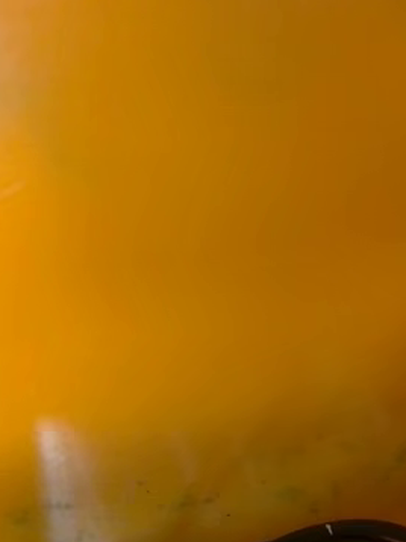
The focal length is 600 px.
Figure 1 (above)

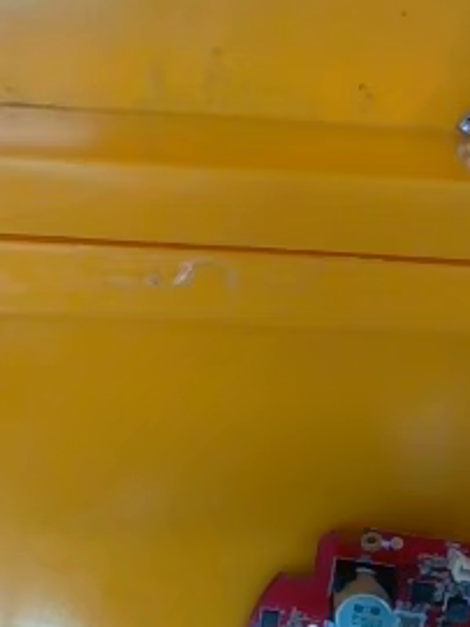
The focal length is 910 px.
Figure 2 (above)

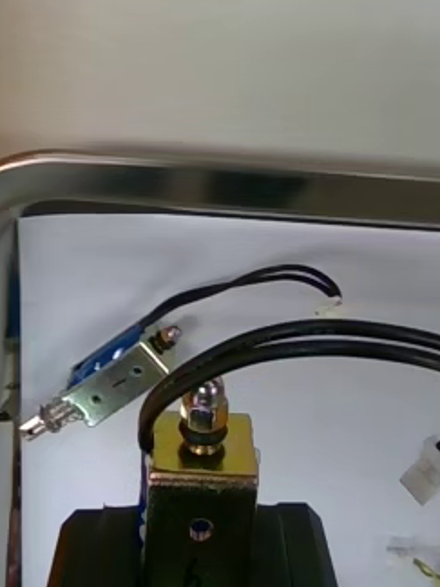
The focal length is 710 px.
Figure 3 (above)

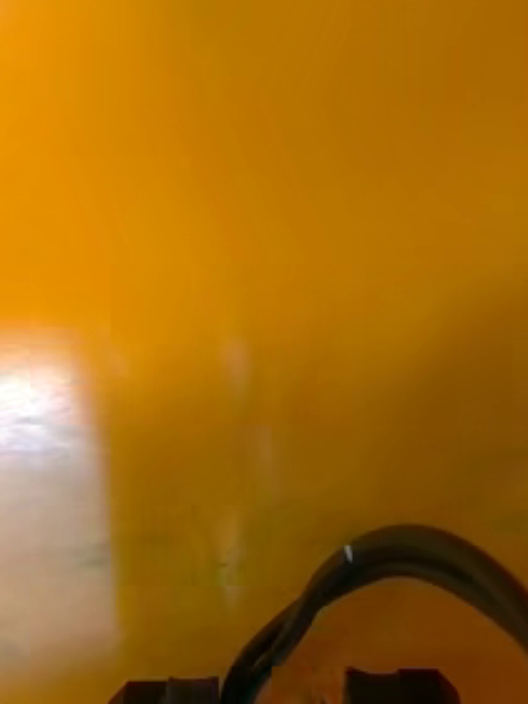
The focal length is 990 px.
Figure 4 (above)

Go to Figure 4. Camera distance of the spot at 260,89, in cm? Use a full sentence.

The camera sees the spot at 260,89 at a depth of 7.3 centimeters.

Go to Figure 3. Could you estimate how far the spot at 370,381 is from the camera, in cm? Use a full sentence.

As far as I can tell, the spot at 370,381 is 22.2 centimeters from the camera.

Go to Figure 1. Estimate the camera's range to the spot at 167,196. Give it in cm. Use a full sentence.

The distance from the camera to the spot at 167,196 is 7.9 centimeters.

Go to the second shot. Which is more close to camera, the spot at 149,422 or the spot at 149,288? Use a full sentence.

The spot at 149,422 and the spot at 149,288 differ in depth, and the closer of them is the spot at 149,288.

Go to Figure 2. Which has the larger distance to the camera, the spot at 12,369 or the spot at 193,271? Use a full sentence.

Between the spot at 12,369 and the spot at 193,271, the object deeper in the scene is the spot at 12,369.

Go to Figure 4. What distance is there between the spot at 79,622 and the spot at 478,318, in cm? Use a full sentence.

The straight-line distance between the spot at 79,622 and the spot at 478,318 is 5.3 centimeters.

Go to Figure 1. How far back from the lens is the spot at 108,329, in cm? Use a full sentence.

The spot at 108,329 has a depth from the camera of 8.4 centimeters.

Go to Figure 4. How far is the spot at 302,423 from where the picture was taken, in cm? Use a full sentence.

The camera is separated from the spot at 302,423 by 9.4 centimeters.

